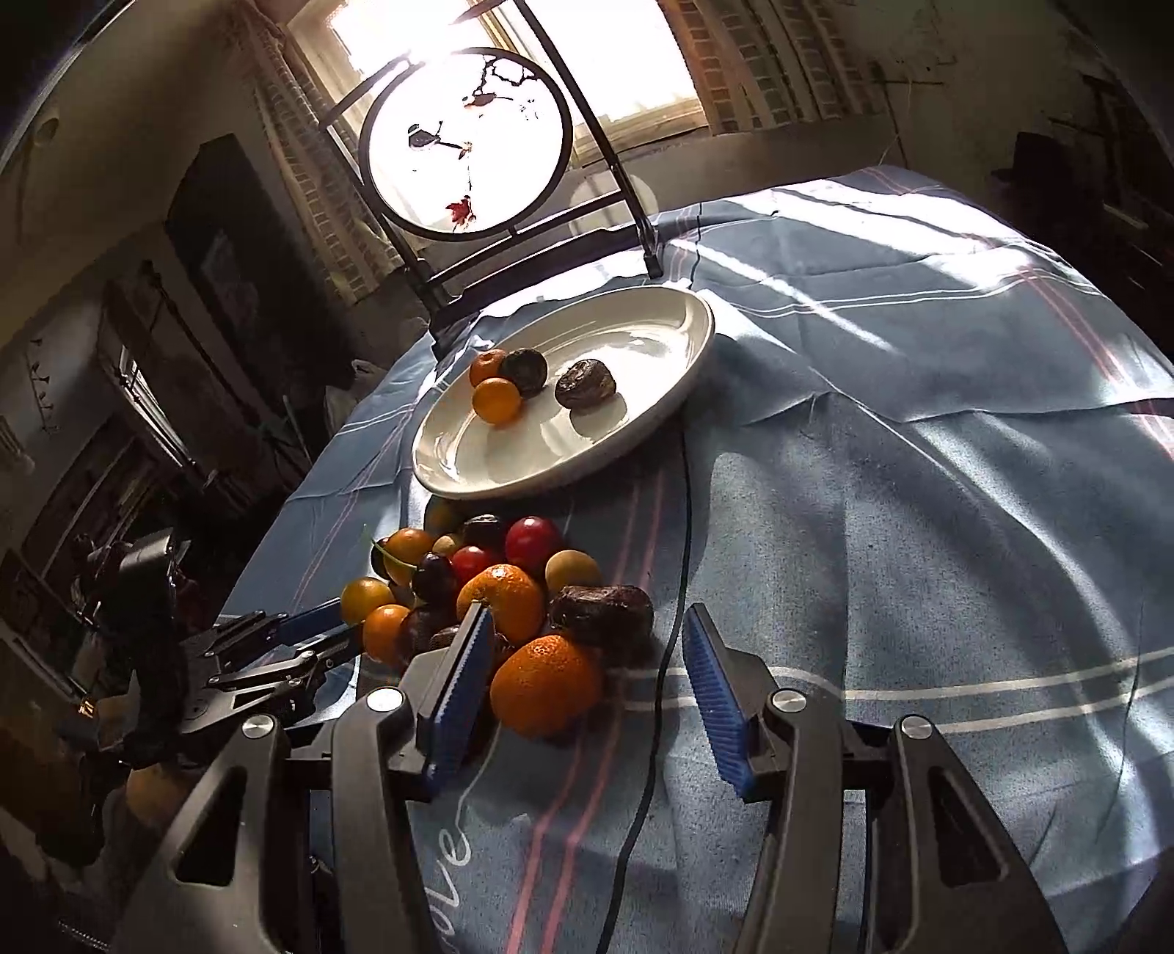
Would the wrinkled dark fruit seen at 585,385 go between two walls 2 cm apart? no
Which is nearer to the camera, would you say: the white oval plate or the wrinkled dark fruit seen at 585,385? the wrinkled dark fruit
